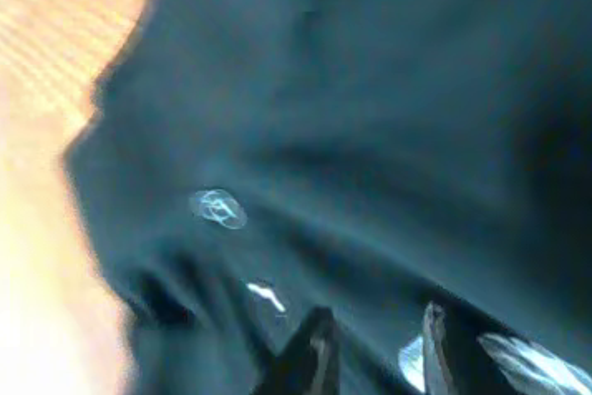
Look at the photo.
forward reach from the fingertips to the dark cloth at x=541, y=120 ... 1.3 in
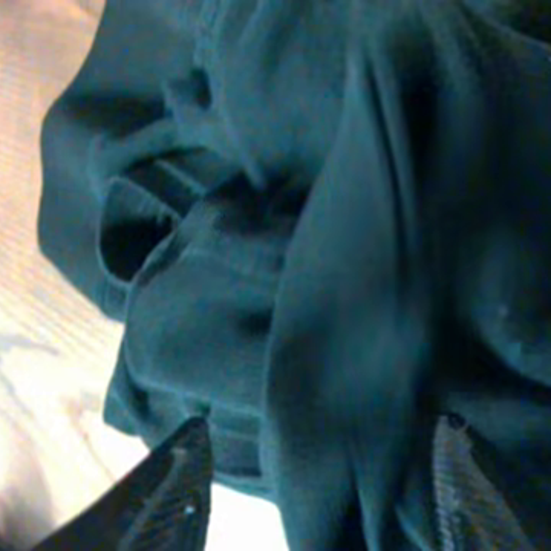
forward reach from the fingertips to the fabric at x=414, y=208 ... 2.2 in
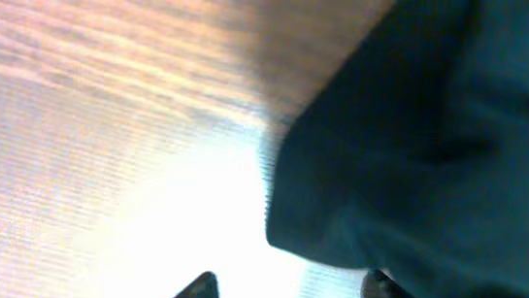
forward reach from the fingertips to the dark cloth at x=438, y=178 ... 3.8 in
